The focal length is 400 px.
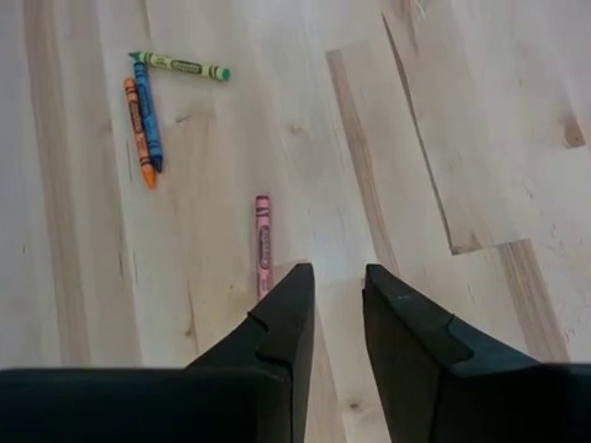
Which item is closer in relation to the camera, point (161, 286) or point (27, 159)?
point (161, 286)

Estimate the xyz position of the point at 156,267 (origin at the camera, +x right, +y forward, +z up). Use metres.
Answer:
(-0.100, 0.292, -0.033)

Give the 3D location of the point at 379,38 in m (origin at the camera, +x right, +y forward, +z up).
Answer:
(0.057, 0.265, 0.122)

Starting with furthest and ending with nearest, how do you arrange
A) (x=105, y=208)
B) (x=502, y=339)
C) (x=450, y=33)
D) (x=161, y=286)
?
(x=105, y=208) > (x=161, y=286) > (x=450, y=33) > (x=502, y=339)

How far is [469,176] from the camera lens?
0.237 meters

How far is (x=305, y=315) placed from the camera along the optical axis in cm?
7.6

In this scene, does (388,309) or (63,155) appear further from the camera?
(63,155)

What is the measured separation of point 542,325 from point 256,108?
224mm

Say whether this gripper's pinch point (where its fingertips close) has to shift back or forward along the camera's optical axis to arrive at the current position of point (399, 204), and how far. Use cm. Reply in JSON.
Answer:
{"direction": "forward", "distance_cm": 13.8}

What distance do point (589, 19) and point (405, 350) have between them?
0.850 feet

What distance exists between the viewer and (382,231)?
0.814 ft

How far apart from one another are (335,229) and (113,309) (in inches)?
6.89

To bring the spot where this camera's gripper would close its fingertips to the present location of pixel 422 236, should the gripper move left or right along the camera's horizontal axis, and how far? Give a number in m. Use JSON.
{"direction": "right", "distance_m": 0.063}

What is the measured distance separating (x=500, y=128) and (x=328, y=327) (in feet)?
0.525

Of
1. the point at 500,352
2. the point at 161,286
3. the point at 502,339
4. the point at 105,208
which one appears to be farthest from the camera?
the point at 105,208

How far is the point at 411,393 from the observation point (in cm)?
7.3

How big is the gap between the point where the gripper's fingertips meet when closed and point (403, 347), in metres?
0.034

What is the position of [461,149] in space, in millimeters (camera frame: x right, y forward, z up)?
(101, 240, 44)

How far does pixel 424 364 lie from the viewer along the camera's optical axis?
0.219 feet

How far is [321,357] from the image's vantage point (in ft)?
0.818

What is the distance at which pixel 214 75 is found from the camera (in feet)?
0.965

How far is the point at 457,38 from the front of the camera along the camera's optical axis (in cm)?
25.0

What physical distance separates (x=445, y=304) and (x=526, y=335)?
0.045 meters

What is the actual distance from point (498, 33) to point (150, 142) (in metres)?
0.247

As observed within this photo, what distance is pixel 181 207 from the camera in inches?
11.53

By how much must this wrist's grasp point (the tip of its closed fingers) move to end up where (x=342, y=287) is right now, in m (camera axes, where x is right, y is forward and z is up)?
(0.016, 0.142, -0.023)
